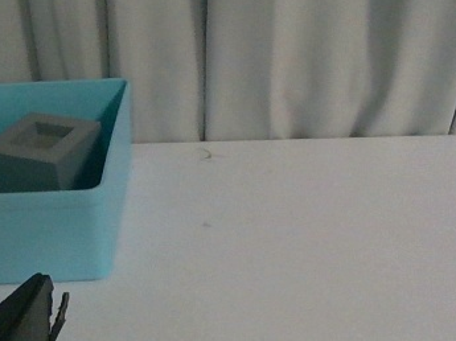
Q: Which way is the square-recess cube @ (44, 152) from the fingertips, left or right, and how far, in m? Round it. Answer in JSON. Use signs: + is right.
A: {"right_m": -0.16}
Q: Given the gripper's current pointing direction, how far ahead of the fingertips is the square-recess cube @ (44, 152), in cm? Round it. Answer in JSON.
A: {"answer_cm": 36}
